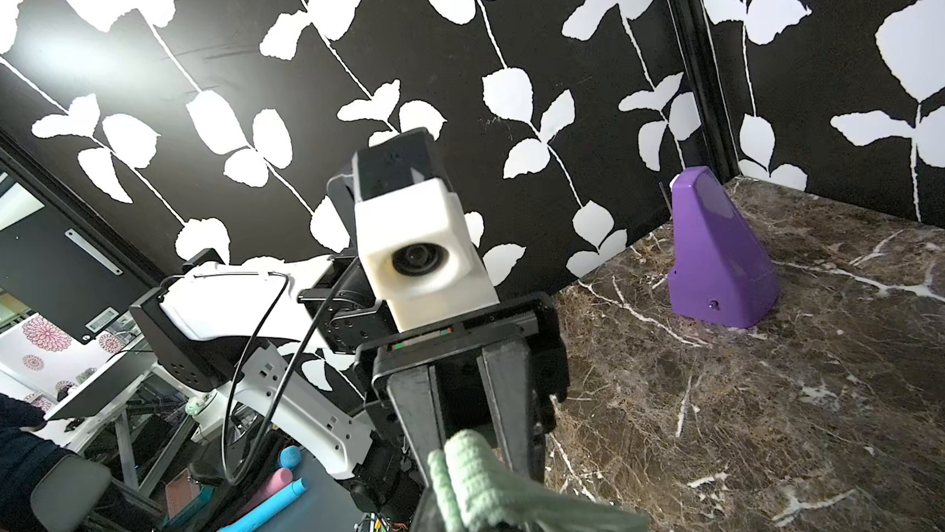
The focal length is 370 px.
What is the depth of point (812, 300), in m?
0.460
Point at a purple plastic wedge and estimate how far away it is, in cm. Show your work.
Position in the image: (722, 276)
Edges: (721, 324), (727, 195)
Size in the image = sqrt((727 - 721)^2 + (324 - 195)^2) = 129 px
Real size ≈ 16.1 cm
Depth = focal length * real size / size in the image = 370 * 16.1 / 129 = 46.2 cm
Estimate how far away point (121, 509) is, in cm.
203.1
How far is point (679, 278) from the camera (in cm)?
51.0
